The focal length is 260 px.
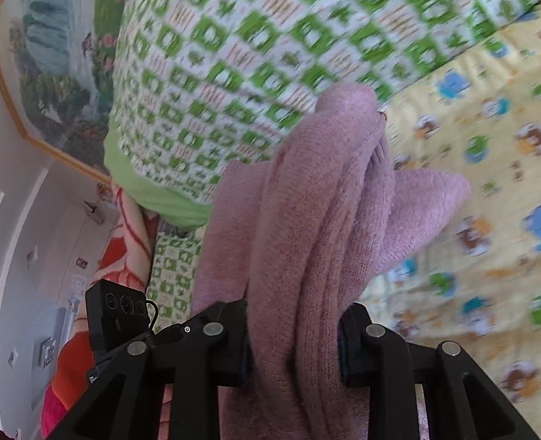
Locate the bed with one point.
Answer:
[524, 211]

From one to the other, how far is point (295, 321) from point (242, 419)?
47mm

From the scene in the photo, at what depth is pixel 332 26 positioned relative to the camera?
0.643 feet

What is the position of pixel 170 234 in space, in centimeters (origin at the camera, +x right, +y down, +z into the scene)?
(-32.3, 4.6, 78.4)

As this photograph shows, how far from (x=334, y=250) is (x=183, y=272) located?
0.683 meters

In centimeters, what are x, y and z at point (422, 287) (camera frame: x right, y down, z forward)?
(12.8, 5.8, 18.7)

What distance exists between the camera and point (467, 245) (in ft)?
0.494

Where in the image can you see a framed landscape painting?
(57, 44)

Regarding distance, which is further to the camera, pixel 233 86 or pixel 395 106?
pixel 233 86

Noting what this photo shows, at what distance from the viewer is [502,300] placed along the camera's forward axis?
0.115m

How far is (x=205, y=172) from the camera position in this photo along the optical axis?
0.494 metres

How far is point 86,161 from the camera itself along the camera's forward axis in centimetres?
122.1

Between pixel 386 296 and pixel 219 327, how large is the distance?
19.4cm

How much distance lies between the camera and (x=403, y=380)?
0.051 meters

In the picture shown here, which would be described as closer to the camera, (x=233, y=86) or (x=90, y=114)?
(x=233, y=86)

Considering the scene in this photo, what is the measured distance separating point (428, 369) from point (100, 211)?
303.4cm

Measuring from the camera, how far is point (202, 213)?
690mm

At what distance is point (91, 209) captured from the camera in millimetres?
2303

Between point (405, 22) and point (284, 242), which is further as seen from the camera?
point (405, 22)
